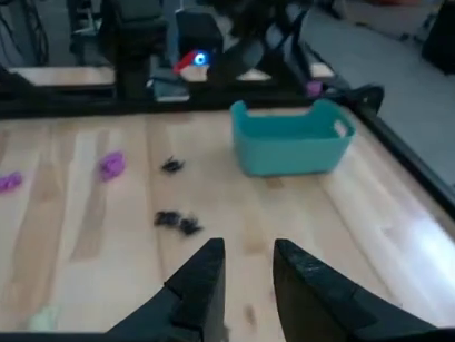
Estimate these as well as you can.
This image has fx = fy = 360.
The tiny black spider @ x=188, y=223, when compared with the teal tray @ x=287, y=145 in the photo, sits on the left.
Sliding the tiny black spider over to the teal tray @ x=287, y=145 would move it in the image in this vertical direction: up.
